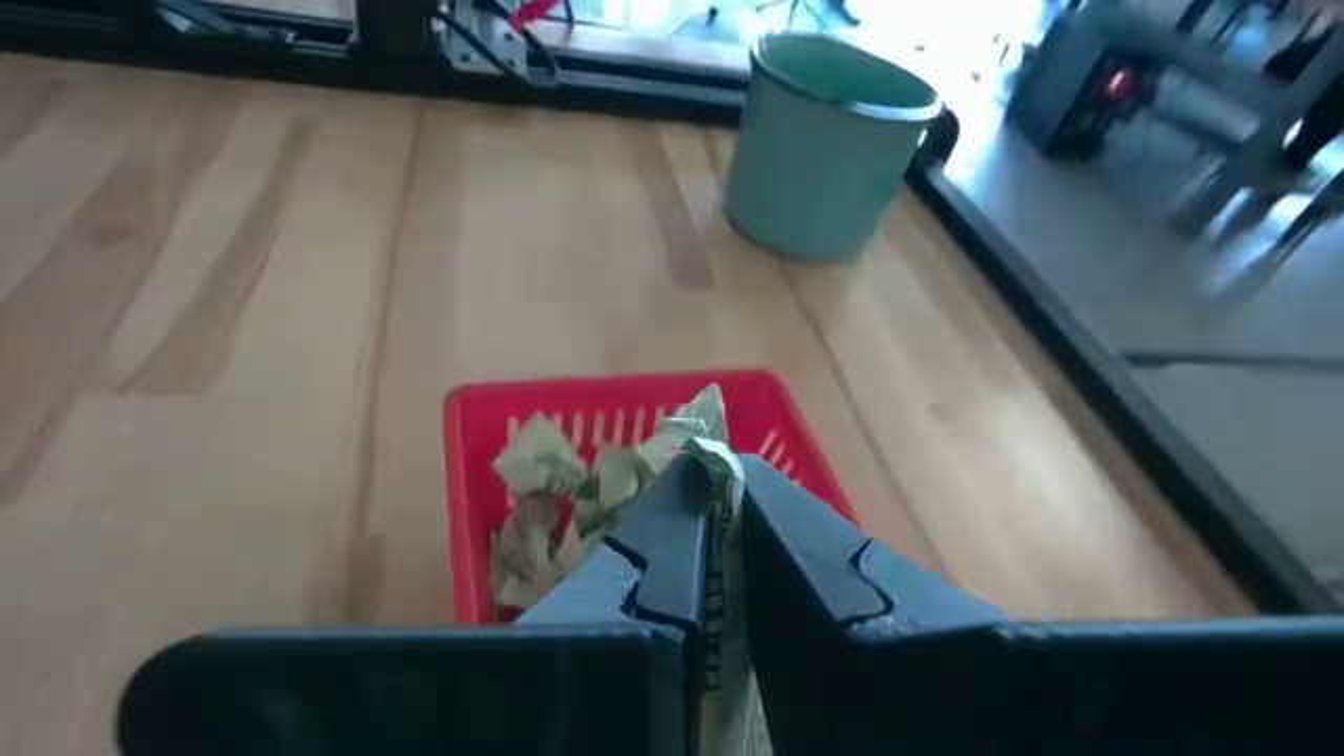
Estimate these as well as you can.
Prompt: How broad is the teal cup? Answer in centimeters. Return JSON.
Response: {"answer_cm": 10}

Prompt: Estimate how far the teal cup at (834, 143) lies from the red basket at (473, 429) in the physical scene. Answer in centimeters. Return JSON.
Response: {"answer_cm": 25}

